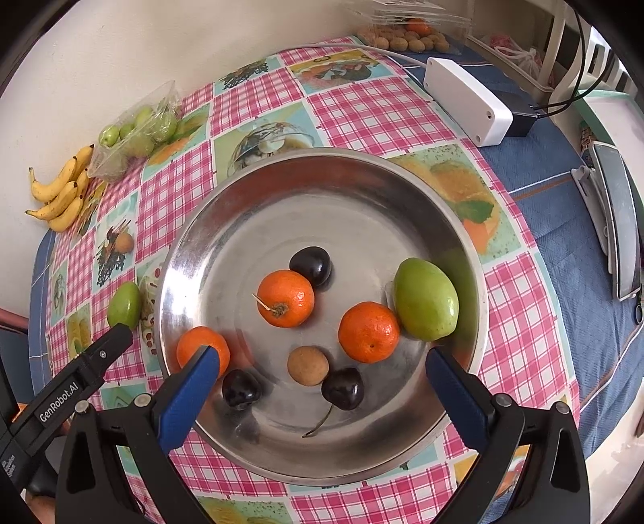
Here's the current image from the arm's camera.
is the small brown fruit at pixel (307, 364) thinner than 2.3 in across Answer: yes
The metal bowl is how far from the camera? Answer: 7.2 in
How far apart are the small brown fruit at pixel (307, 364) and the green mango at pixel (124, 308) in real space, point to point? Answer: 7.4 in
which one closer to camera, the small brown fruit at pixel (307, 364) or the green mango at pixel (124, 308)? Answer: the small brown fruit
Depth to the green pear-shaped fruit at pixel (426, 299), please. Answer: 5.1 in
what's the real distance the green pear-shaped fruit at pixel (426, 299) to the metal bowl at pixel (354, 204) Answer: 3.7 in
